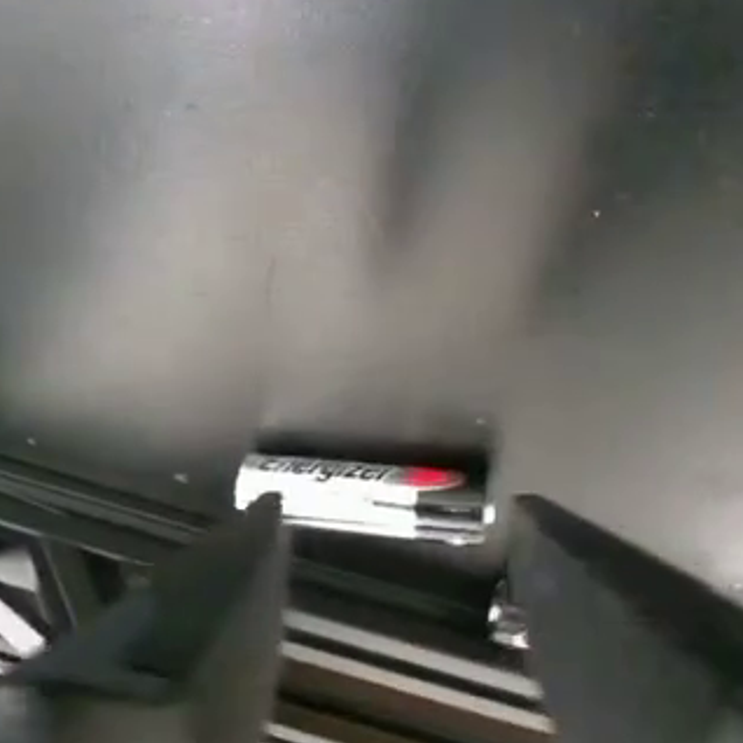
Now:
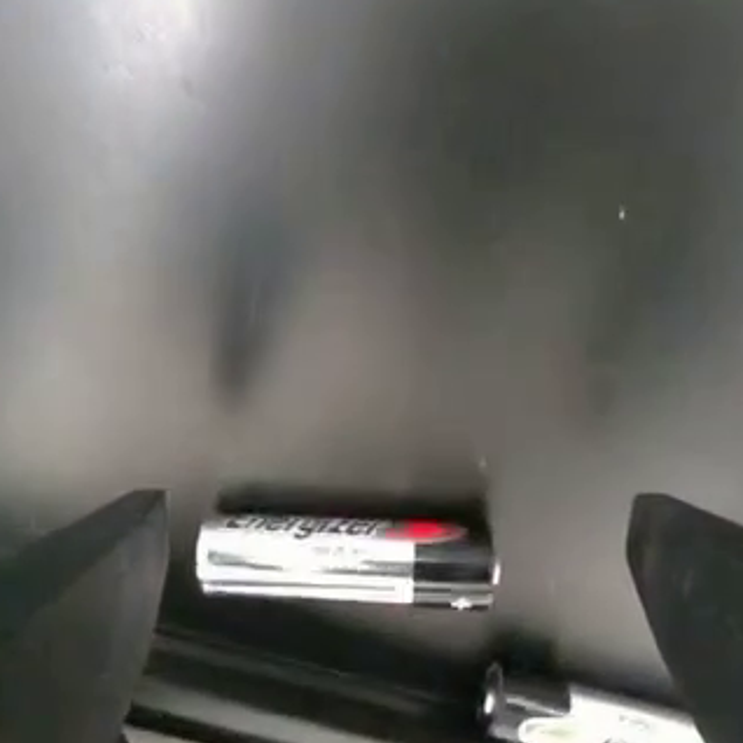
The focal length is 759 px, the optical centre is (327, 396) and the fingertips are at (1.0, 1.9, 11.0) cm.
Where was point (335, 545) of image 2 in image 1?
[350, 488]
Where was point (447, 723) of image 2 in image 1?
[463, 625]
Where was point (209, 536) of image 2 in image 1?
[245, 475]
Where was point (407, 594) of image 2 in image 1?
[410, 531]
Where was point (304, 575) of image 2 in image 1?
[323, 512]
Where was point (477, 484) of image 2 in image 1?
[483, 435]
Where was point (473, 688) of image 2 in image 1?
[485, 596]
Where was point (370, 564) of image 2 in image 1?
[379, 504]
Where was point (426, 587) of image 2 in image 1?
[426, 525]
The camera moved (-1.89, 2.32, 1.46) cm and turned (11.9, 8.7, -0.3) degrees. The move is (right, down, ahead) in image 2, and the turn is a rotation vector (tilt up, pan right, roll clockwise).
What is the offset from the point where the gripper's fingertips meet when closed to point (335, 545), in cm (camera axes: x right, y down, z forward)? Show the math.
Match in image 1: (350, 488)
Lens distortion: small
Without the rotation = (350, 488) rotated by (-11.9, -8.7, 0.3) degrees = (231, 656)
Disparity in y = 656 - 545 = 111 px
Pixels from centre = 656 - 396 = 260 px
Depth = (focal length * move down - pixels from centre * move ahead) / disparity = (759 * 2.32 - 260 * 1.46) / 111 = (1760.88 - 379.6) / 111 = 1381.28 / 111 = 12.4 cm
Right of the camera = (x - centre x) * depth / focal length = (335 - 327) * 12.4 / 759 = 0.1 cm
Down from the camera = (y - centre y) * depth / focal length = (545 - 396) * 12.4 / 759 = 2.4 cm
Offset = (right, down, depth) - fingertips = (0.1, 2.4, 12.4) - (1.0, 1.9, 11.0) = (-0.9, 0.5, 1.4) cm
Between the fingers? maybe
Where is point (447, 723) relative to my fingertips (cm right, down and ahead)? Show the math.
Match in image 1: (463, 625)
Lens distortion: small
Without the rotation = (463, 625) rotated by (-11.9, -8.7, 0.3) degrees = (351, 807)
Disparity in x = 351 - 447 = -96 px
Pixels from centre = 351 - 327 = 24 px
Depth = (focal length * move right - pixels from centre * move ahead) / disparity = (759 * (-1.89) - 24 * 1.46) / (-96) = (-1434.51 - 35.04) / (-96) = -1469.55 / (-96) = 15.3 cm
Right of the camera = (x - centre x) * depth / focal length = (447 - 327) * 15.3 / 759 = 2.4 cm
Down from the camera = (y - centre y) * depth / focal length = (723 - 396) * 15.3 / 759 = 6.6 cm
Offset = (right, down, depth) - fingertips = (2.4, 6.6, 15.3) - (1.0, 1.9, 11.0) = (1.4, 4.7, 4.3) cm
Between the fingers? no
